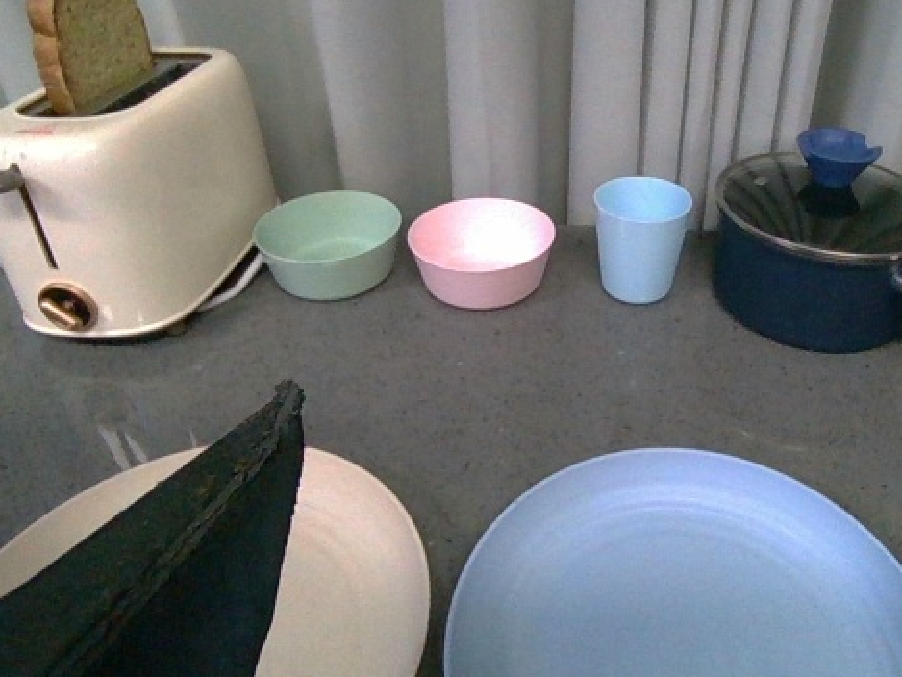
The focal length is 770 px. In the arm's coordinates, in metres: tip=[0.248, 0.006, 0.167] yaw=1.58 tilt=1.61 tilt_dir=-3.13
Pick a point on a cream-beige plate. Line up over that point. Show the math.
Cream-beige plate: pixel (349, 631)
Where the gripper would land: below the image
Gap right in the image ~ -0.113 m
Gap up in the image ~ 0.155 m
Image right, in the arm's axes = (cos(yaw), sin(yaw)) = (cos(1.58), sin(1.58)) = (-0.009, 1.000)
Image up, in the arm's axes = (-sin(yaw), cos(yaw)) = (-1.000, -0.009)
Move = gap right * image right + gap up * image up = -0.113 * (-0.009, 1.000) + 0.155 * (-1.000, -0.009) = (-0.154, -0.114) m
Target = tip + move = (0.248, 0.006) + (-0.154, -0.114) = (0.094, -0.108) m
Distance to move = sqrt((-0.154)**2 + (-0.114)**2) = 0.192 m
Already lined up (within 0.02 m)? 0.192 >= 0.02, so no
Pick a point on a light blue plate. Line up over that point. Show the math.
Light blue plate: pixel (652, 574)
Where the gripper would land: below the image
Gap right in the image ~ 0.035 m
Gap up in the image ~ 0.192 m
Image right, in the arm's axes = (cos(yaw), sin(yaw)) = (cos(1.58), sin(1.58)) = (-0.009, 1.000)
Image up, in the arm's axes = (-sin(yaw), cos(yaw)) = (-1.000, -0.009)
Move = gap right * image right + gap up * image up = 0.035 * (-0.009, 1.000) + 0.192 * (-1.000, -0.009) = (-0.192, 0.033) m
Target = tip + move = (0.248, 0.006) + (-0.192, 0.033) = (0.056, 0.039) m
Distance to move = sqrt((-0.192)**2 + 0.033**2) = 0.195 m
Already lined up (within 0.02 m)? 0.195 >= 0.02, so no
